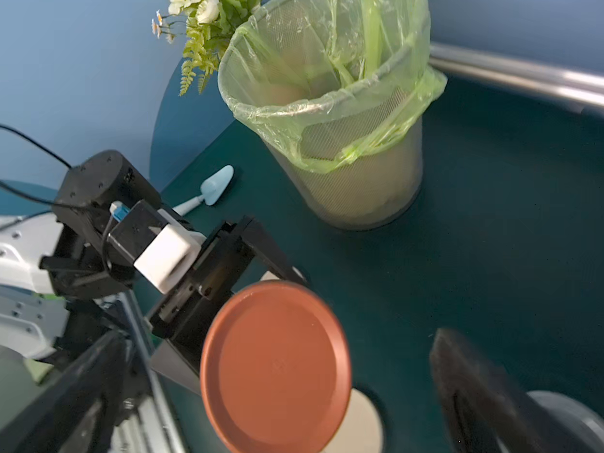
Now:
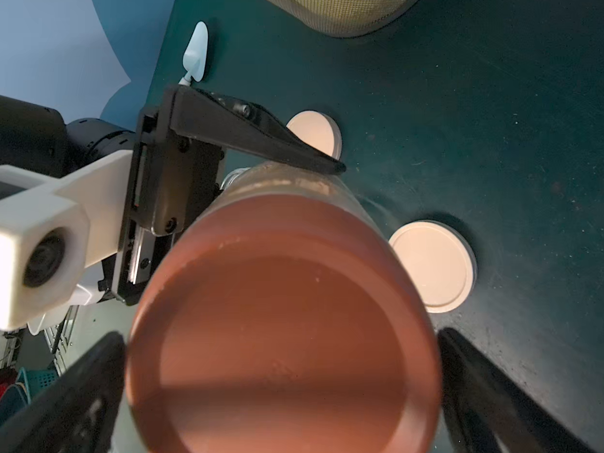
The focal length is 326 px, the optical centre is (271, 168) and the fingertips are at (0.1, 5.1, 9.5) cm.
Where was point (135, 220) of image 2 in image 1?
[188, 278]
